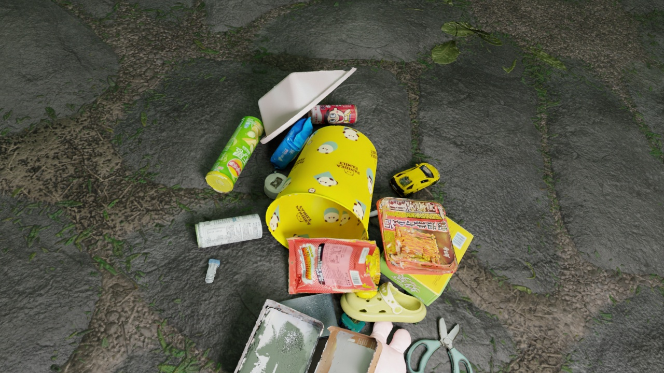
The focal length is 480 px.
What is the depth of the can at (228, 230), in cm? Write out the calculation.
Endpoints: (196, 235), (261, 225)
True size ≈ 15.2 cm
Apparent size = √((261 − 196)² + (235 − 225)²) = 66 px
Distance from the camera = focal length × true size ÷ apparent size = 480 × 15.2 ÷ 66 = 110.5 cm
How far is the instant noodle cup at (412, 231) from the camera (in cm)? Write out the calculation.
Endpoints: (377, 201), (455, 270)
True size ≈ 23.0 cm
Apparent size = √((455 − 377)² + (270 − 201)²) = 104 px
Distance from the camera = focal length × true size ÷ apparent size = 480 × 23.0 ÷ 104 = 106.2 cm
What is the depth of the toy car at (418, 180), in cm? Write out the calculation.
Endpoints: (393, 189), (436, 169)
True size ≈ 13.0 cm
Apparent size = √((436 − 393)² + (189 − 169)²) = 47 px
Distance from the camera = focal length × true size ÷ apparent size = 480 × 13.0 ÷ 47 = 132.8 cm
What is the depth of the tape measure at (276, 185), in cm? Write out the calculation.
Endpoints: (279, 173), (268, 197)
True size ≈ 6.7 cm
Apparent size = √((279 − 268)² + (197 − 173)²) = 26 px
Distance from the camera = focal length × true size ÷ apparent size = 480 × 6.7 ÷ 26 = 123.7 cm
